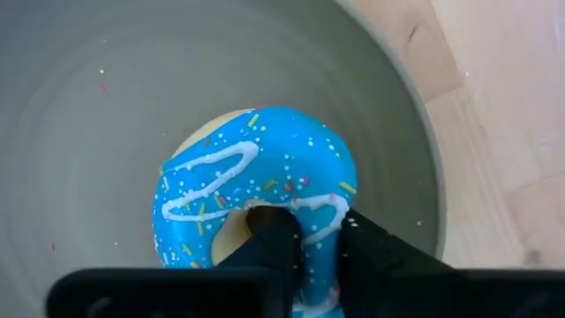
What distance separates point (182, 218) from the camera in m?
0.089 meters
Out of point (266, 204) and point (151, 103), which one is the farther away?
Point (151, 103)
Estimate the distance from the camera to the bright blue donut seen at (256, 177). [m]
0.083 meters
